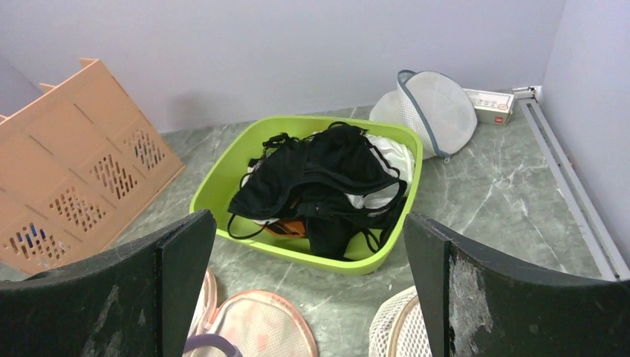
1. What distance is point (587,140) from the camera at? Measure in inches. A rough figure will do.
20 inches
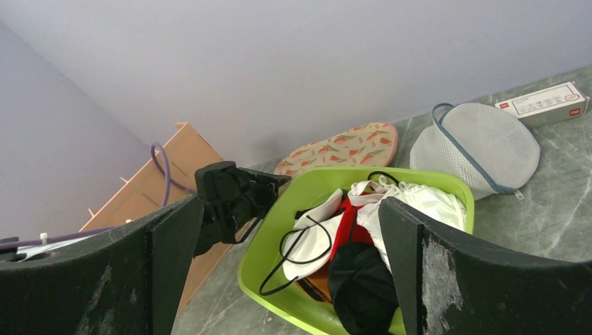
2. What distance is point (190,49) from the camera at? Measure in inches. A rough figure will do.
28 inches
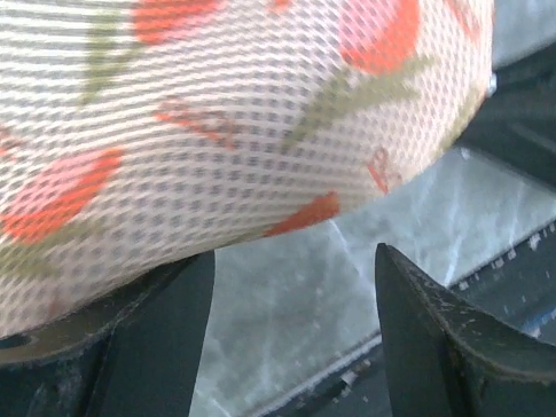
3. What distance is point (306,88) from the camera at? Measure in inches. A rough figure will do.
4 inches
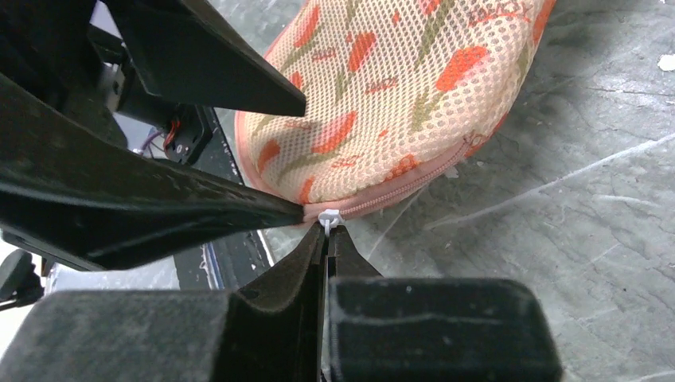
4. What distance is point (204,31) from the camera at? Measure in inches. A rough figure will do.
5 inches
